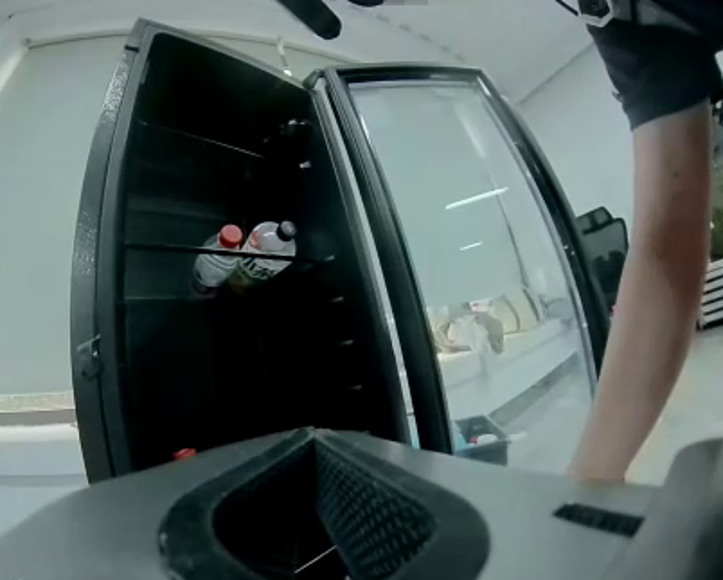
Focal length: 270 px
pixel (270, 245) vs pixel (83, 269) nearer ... pixel (83, 269)
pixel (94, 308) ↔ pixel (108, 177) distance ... 11.6 cm
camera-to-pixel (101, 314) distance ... 14.4 cm
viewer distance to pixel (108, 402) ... 13.6 cm
